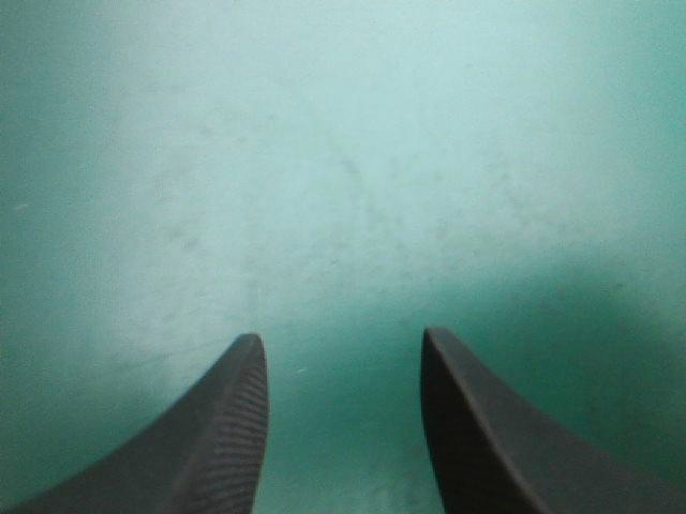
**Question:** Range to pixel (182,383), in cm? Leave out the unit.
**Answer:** 21.9

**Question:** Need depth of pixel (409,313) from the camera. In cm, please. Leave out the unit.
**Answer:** 27.2

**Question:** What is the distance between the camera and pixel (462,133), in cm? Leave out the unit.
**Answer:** 32.2

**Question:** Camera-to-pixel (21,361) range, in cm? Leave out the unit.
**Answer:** 19.9

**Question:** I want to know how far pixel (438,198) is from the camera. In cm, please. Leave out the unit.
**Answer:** 30.1

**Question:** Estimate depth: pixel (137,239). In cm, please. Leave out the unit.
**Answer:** 22.9

